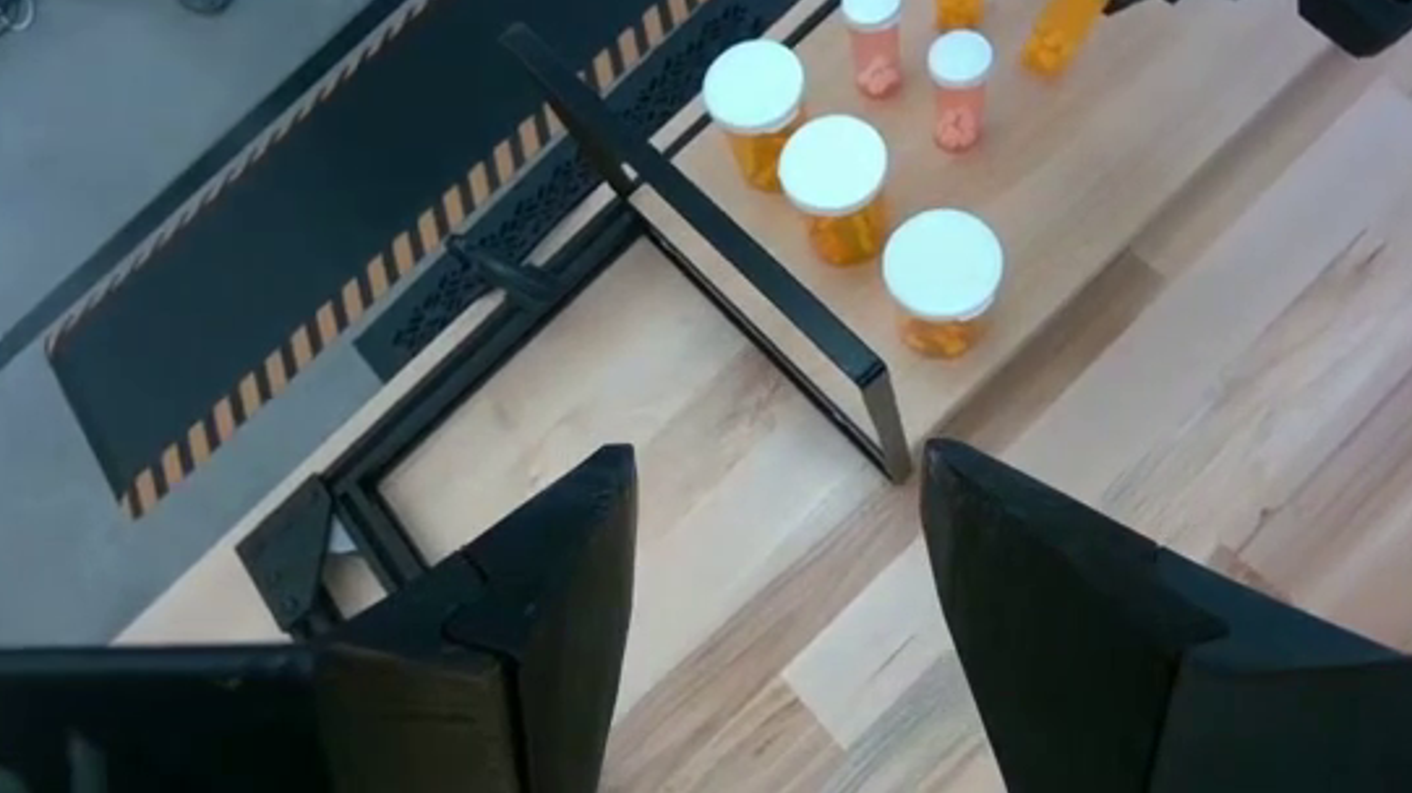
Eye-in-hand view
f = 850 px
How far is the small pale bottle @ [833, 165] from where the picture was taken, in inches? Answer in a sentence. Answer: The small pale bottle @ [833, 165] has a depth from the camera of 13.9 inches.
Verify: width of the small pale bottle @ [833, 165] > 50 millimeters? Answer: Nope.
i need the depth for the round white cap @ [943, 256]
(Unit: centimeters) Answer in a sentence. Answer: Along the camera's viewing axis, the round white cap @ [943, 256] is 32.8 centimeters out.
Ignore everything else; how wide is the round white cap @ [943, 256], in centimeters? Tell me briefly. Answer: Width-wise, the round white cap @ [943, 256] comes in at 4.4 centimeters.
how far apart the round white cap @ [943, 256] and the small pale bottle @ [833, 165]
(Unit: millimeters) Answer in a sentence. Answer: The distance of the round white cap @ [943, 256] from the small pale bottle @ [833, 165] is about 61 millimeters.
